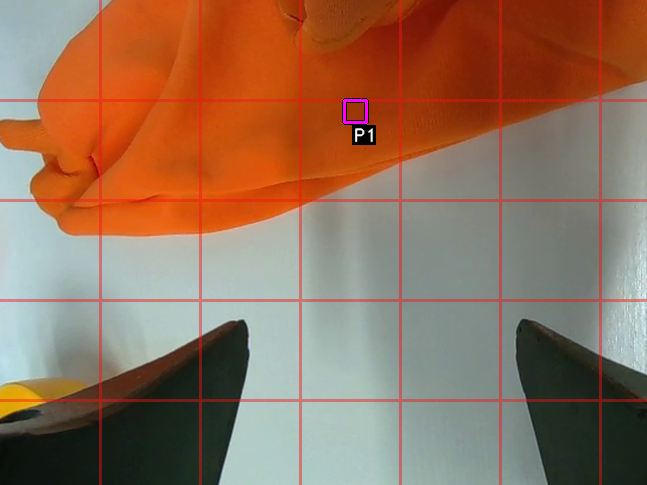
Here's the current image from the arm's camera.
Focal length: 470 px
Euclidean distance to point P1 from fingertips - 5 in
